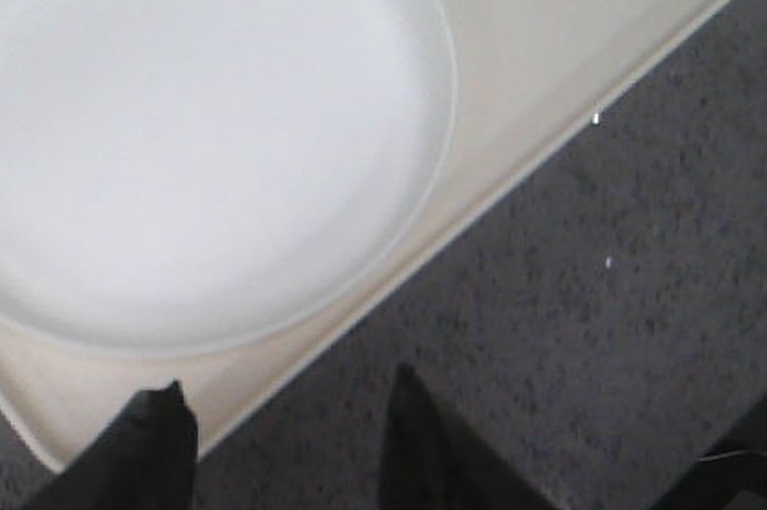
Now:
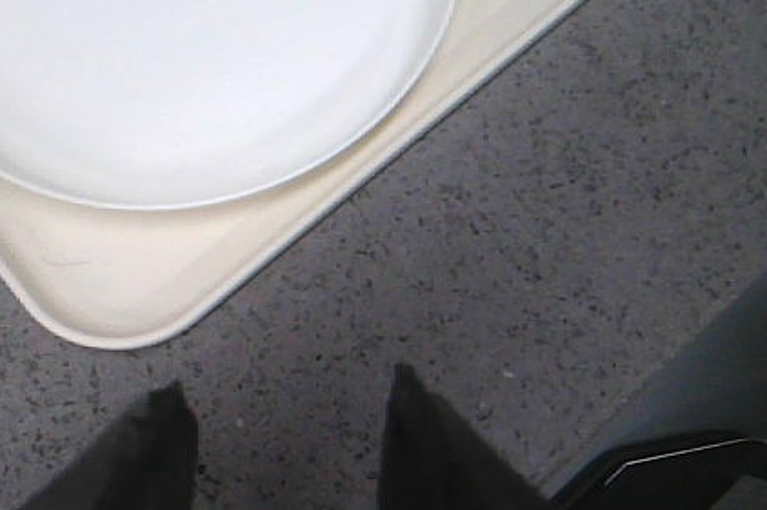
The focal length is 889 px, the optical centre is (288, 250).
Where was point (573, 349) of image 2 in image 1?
[571, 486]
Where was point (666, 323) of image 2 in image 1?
[661, 460]
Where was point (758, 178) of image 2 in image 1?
[750, 309]
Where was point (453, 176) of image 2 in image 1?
[450, 306]
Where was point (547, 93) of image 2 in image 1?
[542, 220]
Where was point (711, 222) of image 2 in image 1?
[704, 354]
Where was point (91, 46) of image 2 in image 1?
[94, 172]
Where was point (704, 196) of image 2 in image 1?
[697, 328]
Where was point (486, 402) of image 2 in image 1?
out of view
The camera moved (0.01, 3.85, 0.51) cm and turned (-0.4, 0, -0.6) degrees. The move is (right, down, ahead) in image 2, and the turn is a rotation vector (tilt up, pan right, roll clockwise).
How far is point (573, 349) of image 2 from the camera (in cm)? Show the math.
In image 1: (571, 486)
Lens distortion: small
With the camera's turn undone = (571, 486) rotated by (0.4, 0, 0.6) degrees = (568, 482)
Shift in y = 482 - 349 = 133 px
Pixels from centre = 482 - 250 = 232 px
Depth = (focal length · move down - pixels from centre · move ahead) / shift = (889 · 3.85 - 232 · 0.51) / 133 = (3422.65 - 118.32) / 133 = 3304.33 / 133 = 24.8 cm
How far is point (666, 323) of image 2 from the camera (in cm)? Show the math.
In image 1: (661, 460)
Lens distortion: small
With the camera's turn undone = (661, 460) rotated by (0.4, 0, 0.6) degrees = (658, 457)
Shift in y = 457 - 323 = 134 px
Pixels from centre = 457 - 250 = 207 px
Depth = (focal length · move down - pixels from centre · move ahead) / shift = (889 · 3.85 - 207 · 0.51) / 134 = (3422.65 - 105.57) / 134 = 3317.08 / 134 = 24.8 cm
